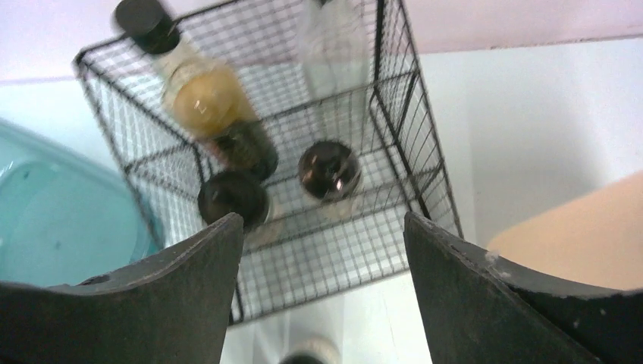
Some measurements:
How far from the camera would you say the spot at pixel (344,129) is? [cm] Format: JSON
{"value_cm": 32.9}
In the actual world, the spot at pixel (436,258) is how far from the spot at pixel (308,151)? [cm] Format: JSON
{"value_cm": 19.6}
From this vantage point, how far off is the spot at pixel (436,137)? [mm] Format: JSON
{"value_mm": 275}
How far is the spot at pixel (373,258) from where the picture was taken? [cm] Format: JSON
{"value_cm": 41.0}
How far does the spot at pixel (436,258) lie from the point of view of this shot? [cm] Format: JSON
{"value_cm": 10.6}
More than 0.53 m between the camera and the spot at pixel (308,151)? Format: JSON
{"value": false}
